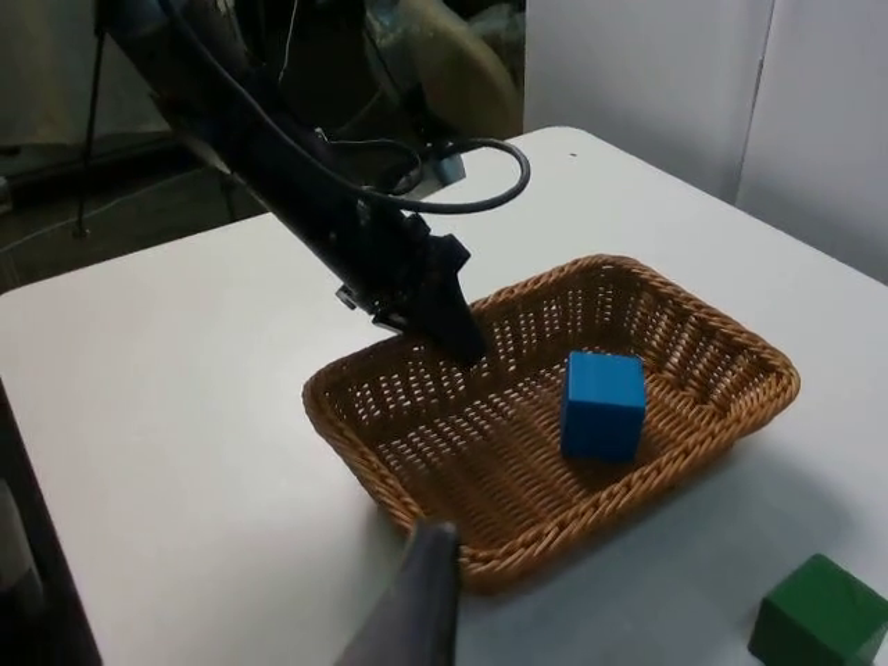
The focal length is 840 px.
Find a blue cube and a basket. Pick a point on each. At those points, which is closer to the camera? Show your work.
Blue cube: pixel (602, 401), depth ≈ 54.8 cm
Basket: pixel (446, 443), depth ≈ 60.5 cm
Compare the depths: 54.8 < 60.5
Answer: blue cube
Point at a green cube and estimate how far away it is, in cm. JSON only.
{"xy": [822, 618], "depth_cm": 43.8}
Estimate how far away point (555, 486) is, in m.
0.567
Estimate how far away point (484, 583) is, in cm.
45.2
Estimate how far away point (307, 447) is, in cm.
61.5
